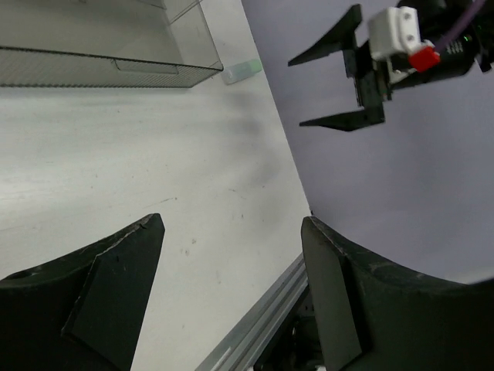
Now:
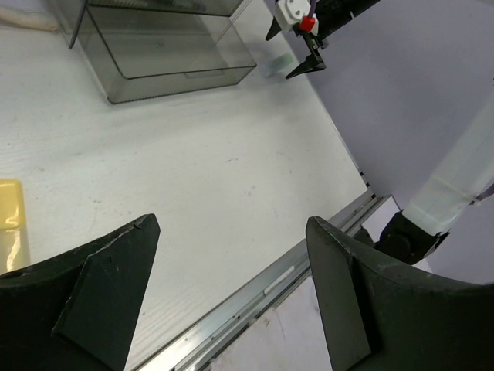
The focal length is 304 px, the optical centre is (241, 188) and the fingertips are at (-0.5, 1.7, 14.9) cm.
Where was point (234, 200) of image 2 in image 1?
[163, 264]
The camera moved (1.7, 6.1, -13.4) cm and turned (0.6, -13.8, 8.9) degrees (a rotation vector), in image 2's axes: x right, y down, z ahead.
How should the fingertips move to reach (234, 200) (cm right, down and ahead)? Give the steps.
In image 1: (163, 264)
Lens distortion: small
With the camera's turn undone = (163, 264) rotated by (-0.6, 13.8, -8.9) degrees = (250, 271)
Shift in y = 271 - 200 = 71 px
Pixels from centre = 271 - 188 = 83 px
Depth = (focal length * move down - pixels from centre * move ahead) / shift = (304 * 6.1 - 83 * (-13.4)) / 71 = (1854.4 - (-1112.2)) / 71 = 2966.6 / 71 = 41.8 cm
Right of the camera = (x - centre x) * depth / focal length = (234 - 241) * 41.8 / 304 = -1.0 cm
Down from the camera = (y - centre y) * depth / focal length = (200 - 188) * 41.8 / 304 = 1.6 cm
From the fingertips = (right, down, depth) - fingertips = (-1.0, 1.6, 41.8) - (-0.5, 1.7, 14.9) = (-0.5, -0.1, 26.9) cm
Would closing now pinch that exact spot? no
